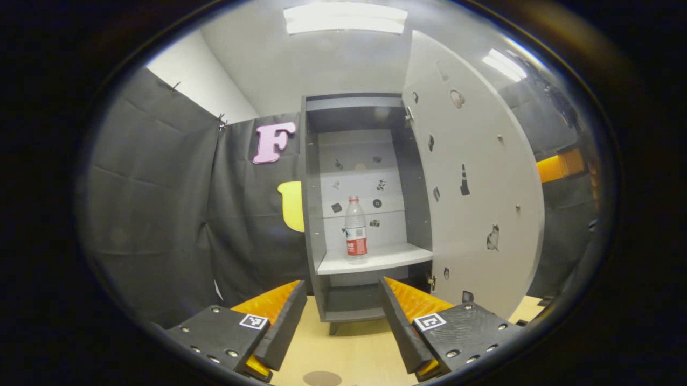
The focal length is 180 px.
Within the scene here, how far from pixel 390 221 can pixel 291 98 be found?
2475mm

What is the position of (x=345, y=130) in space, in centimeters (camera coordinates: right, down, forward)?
(0.9, -36.0, 81.4)

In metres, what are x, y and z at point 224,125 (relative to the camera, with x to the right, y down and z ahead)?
(-0.919, -0.600, 1.014)

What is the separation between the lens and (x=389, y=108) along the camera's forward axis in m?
0.568

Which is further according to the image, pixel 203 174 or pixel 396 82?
pixel 396 82

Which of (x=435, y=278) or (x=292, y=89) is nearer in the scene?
(x=435, y=278)

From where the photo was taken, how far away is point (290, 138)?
3.438 ft

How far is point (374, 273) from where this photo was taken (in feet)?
2.355

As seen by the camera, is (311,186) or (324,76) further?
(324,76)

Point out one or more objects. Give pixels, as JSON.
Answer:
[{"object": "tall grey cabinet", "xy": [314, 214]}, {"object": "light wooden tabletop", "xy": [354, 349]}]

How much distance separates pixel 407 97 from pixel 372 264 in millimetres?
655

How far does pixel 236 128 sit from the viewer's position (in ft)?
3.359

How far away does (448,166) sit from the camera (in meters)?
0.362

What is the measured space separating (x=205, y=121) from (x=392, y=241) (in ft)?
4.861

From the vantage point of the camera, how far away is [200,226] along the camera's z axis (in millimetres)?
733

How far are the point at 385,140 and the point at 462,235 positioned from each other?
66.2cm

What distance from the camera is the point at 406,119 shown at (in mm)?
542

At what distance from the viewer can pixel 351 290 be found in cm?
65.8
